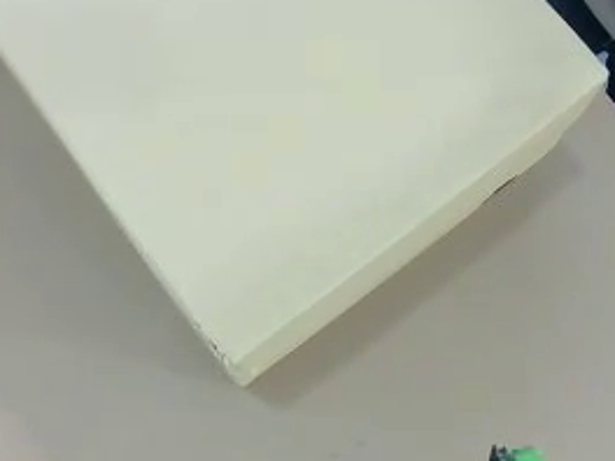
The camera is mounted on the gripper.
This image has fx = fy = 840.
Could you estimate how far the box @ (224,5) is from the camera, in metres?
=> 0.373 m.
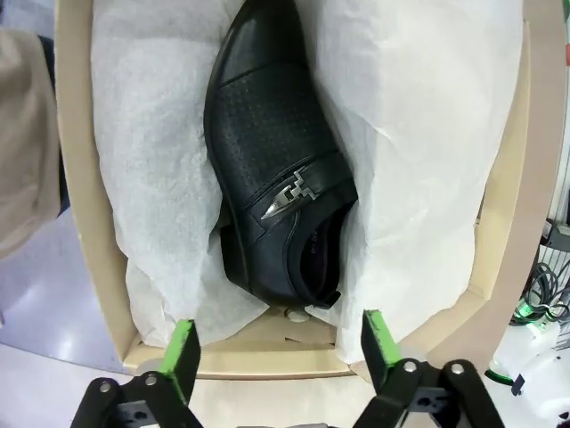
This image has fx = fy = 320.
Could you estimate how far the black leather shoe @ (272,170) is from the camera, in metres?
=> 0.230 m.
